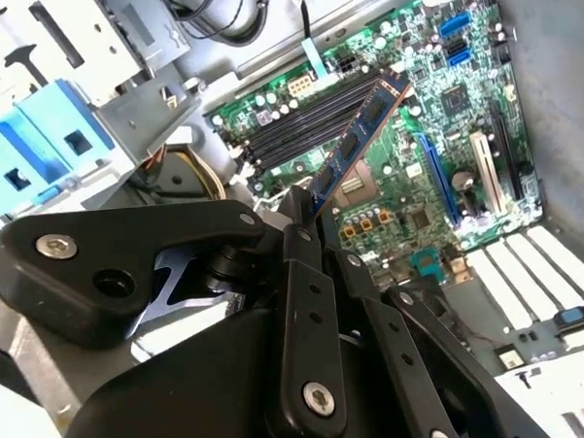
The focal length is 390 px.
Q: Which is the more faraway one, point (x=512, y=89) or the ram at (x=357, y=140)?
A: point (x=512, y=89)
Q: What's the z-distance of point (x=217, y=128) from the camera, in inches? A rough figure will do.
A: about 14 in
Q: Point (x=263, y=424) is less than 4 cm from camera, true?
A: nope
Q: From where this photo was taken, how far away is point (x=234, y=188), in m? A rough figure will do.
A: about 0.38 m
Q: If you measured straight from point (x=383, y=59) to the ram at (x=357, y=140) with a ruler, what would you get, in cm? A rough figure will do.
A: about 21 cm
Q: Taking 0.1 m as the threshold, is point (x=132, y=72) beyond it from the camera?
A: yep
